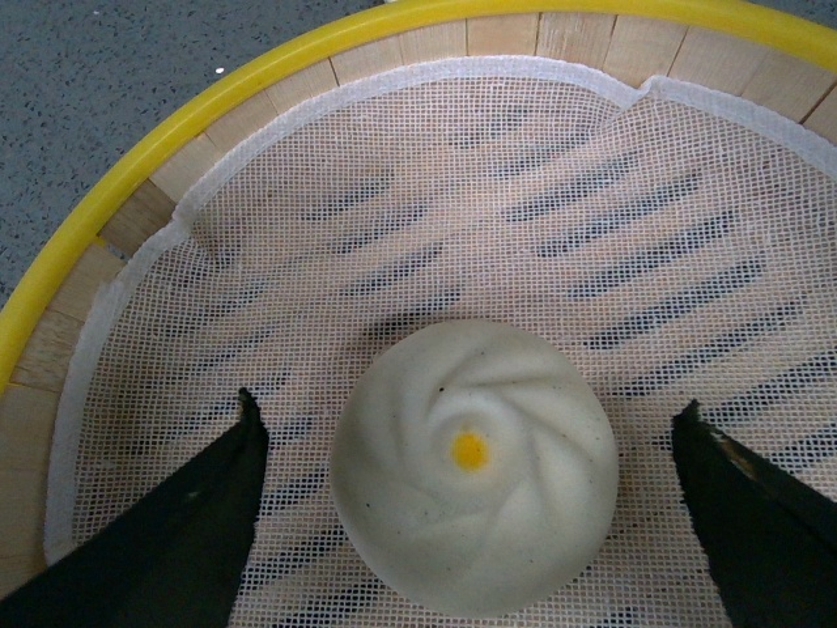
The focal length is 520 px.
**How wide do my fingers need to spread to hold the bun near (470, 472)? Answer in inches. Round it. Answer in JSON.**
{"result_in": 2}

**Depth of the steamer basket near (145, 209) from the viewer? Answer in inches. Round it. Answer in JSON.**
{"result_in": 5}

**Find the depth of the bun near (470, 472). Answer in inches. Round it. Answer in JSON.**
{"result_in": 3}

